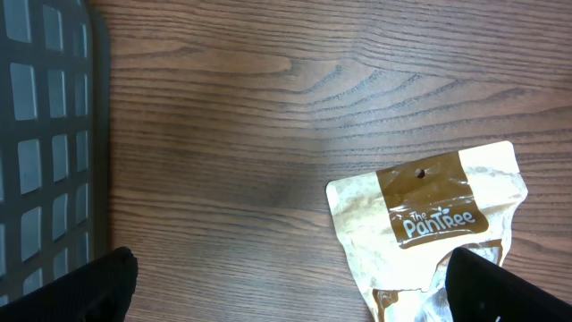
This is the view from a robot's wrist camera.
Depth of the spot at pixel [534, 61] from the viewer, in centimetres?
The camera is 22.8 centimetres from the spot at pixel [534, 61].
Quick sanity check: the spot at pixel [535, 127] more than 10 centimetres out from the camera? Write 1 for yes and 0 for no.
1
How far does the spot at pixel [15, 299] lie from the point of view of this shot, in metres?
Roughly 0.142 metres from the viewpoint.
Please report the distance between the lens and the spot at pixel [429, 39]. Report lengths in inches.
That's 8.9 inches.
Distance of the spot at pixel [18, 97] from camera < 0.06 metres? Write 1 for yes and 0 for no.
0
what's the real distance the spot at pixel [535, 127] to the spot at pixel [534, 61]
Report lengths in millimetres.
Around 53 millimetres.
